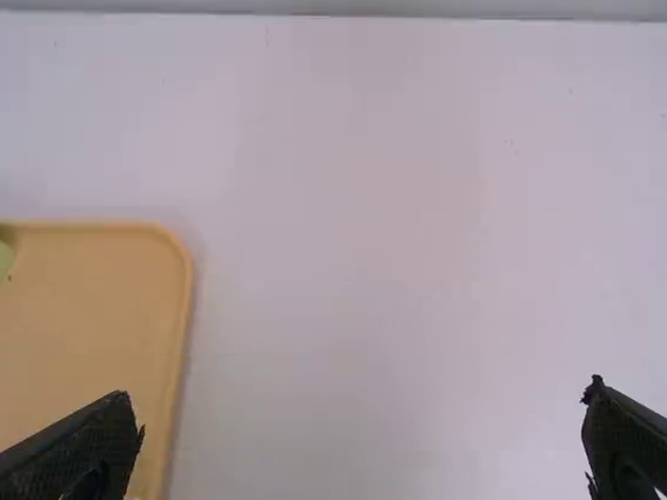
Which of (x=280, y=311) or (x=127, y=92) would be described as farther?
(x=127, y=92)

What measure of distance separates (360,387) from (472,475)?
0.214 feet

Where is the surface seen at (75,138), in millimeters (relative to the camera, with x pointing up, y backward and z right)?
(70, -294, -161)

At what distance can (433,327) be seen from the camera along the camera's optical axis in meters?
0.24

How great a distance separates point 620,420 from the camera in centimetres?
7.9

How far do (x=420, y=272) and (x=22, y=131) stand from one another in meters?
0.26

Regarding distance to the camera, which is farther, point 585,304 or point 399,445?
point 585,304

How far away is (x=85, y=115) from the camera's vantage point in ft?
0.99

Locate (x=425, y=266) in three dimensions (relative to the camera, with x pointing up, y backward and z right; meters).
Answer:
(-0.009, -0.252, 0.051)

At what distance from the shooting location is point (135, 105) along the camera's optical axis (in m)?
0.30

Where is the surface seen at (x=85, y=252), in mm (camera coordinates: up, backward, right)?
(-1, -257, -135)

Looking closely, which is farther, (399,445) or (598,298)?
(598,298)

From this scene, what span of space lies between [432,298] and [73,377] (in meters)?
0.18

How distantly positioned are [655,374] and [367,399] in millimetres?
148

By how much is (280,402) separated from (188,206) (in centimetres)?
12.4

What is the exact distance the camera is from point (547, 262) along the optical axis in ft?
0.82

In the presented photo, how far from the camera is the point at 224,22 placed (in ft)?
1.10

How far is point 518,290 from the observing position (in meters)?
0.24

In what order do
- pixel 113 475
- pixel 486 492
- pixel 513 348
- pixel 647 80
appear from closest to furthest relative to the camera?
pixel 113 475 → pixel 486 492 → pixel 513 348 → pixel 647 80

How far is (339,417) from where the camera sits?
22.1 cm

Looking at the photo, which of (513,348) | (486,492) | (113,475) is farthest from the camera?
(513,348)

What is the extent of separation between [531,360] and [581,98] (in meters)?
0.19

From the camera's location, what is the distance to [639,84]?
0.994ft
